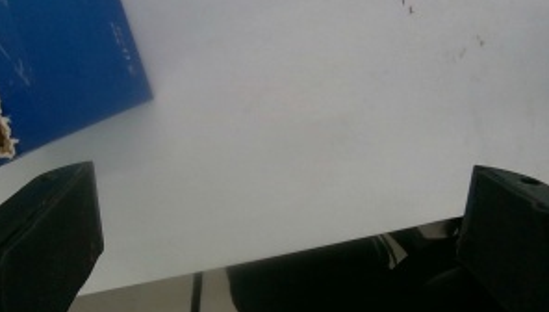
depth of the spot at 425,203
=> About 308 mm from the camera.
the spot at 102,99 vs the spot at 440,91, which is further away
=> The spot at 440,91, by depth.
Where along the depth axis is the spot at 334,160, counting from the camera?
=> Looks like 297 mm.
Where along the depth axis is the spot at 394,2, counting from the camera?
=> That's 272 mm.
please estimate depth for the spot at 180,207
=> It's about 302 mm away.
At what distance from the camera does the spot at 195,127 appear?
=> Looks like 287 mm.
